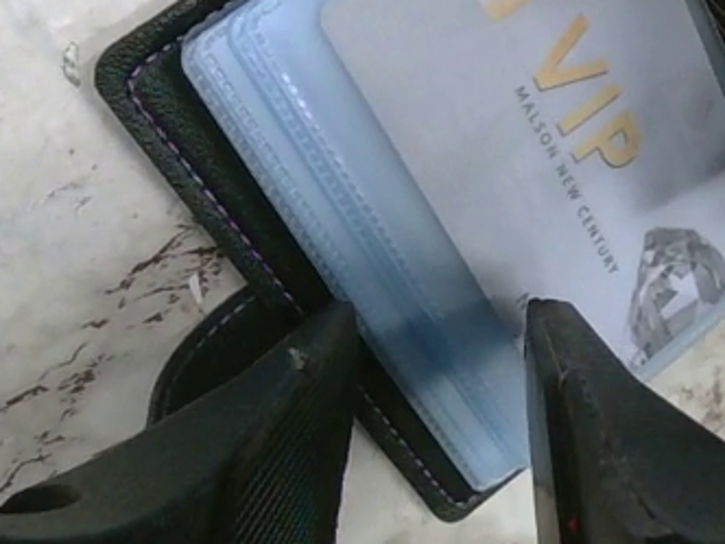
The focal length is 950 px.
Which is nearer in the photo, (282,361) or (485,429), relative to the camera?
(282,361)

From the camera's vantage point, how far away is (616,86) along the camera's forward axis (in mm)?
149

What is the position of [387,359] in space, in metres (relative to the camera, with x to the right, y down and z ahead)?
(0.005, 0.014, 0.154)

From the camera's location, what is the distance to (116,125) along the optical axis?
0.454 ft

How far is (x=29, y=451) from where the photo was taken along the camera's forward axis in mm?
151

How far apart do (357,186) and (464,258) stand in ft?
0.072

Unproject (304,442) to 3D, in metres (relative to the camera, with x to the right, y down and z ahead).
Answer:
(-0.006, 0.018, 0.104)

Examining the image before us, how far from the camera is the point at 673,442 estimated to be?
0.086 metres

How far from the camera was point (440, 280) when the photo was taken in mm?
151

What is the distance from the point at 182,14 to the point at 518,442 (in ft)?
0.300

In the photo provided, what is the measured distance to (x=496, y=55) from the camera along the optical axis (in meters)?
0.141

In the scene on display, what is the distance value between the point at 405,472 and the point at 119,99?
8.1 cm

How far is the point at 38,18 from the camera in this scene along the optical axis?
0.429 ft

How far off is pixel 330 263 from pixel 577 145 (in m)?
0.044

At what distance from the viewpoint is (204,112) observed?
136 mm

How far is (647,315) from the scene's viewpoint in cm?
16.5

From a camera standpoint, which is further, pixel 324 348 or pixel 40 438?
pixel 40 438

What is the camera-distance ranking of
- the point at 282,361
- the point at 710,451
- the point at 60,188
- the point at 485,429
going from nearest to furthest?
the point at 710,451 < the point at 282,361 < the point at 60,188 < the point at 485,429

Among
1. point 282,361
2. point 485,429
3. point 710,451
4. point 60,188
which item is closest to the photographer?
point 710,451

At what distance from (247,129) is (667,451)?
7.6 cm

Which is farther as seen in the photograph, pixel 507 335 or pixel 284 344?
pixel 507 335

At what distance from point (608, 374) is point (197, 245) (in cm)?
6.9

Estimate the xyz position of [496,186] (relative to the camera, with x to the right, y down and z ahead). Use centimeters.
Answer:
(2.1, -1.4, 14.8)
